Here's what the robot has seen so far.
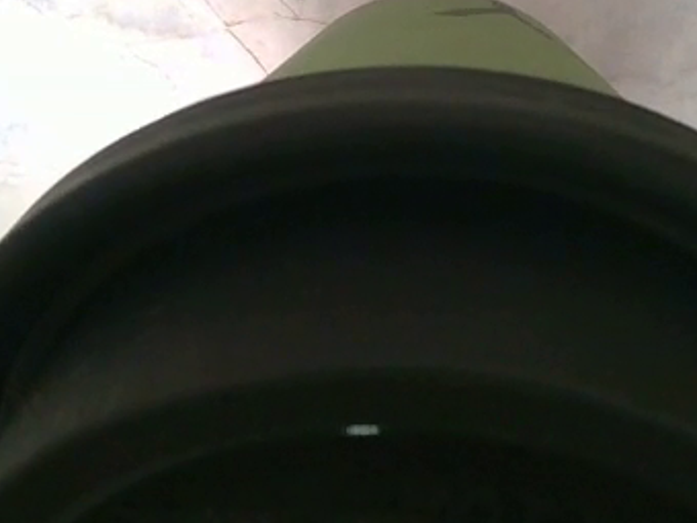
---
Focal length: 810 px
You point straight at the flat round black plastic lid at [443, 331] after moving 0.2 cm right and 4.2 cm up.
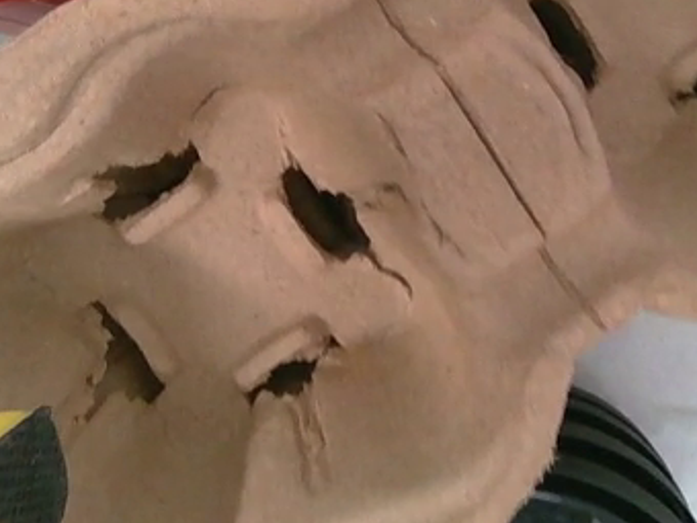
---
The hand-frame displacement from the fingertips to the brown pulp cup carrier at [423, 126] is 0.3 cm right, 2.2 cm up and 4.2 cm forward.
